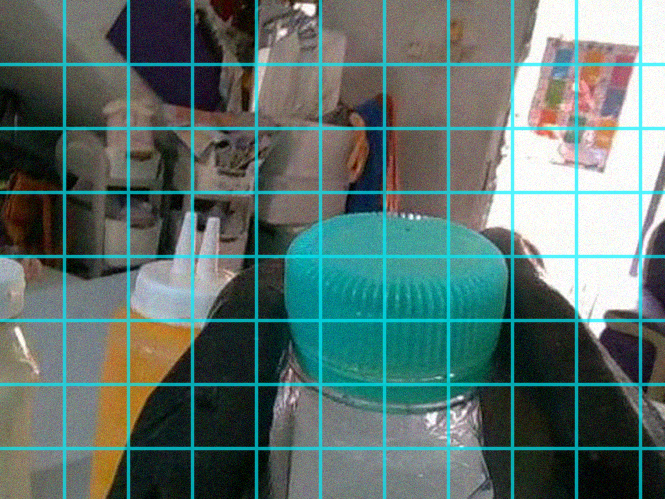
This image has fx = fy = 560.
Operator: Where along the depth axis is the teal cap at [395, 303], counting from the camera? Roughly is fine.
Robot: Estimated at 0.06 m.
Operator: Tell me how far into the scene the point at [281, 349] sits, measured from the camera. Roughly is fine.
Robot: It's 0.07 m away.
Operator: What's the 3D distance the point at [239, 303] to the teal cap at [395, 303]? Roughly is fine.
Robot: It comes to 0.02 m.
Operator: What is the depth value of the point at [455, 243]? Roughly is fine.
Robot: Somewhere near 0.08 m.
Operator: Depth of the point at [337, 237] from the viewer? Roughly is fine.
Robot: The camera is 0.08 m from the point at [337, 237].
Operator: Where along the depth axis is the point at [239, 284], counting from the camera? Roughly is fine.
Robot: The camera is 0.08 m from the point at [239, 284].
